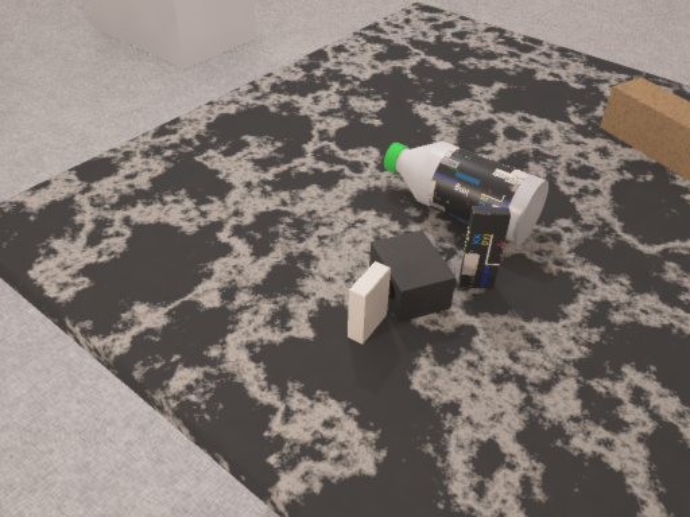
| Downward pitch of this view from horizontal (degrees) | 42° |
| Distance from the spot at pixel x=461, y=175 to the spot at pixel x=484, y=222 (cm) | 9.6 cm |
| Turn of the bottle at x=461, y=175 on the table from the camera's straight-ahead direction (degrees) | 55° |
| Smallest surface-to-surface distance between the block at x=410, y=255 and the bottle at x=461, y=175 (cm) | 5.9 cm |
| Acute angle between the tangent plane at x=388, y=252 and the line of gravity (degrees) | 89° |
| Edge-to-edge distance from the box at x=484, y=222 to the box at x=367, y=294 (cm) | 7.6 cm |
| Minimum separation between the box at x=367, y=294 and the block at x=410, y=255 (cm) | 0.6 cm |
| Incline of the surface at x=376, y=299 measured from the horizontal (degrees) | 90° |
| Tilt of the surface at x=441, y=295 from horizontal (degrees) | 90° |
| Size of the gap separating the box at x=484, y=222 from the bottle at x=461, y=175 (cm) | 4.2 cm |
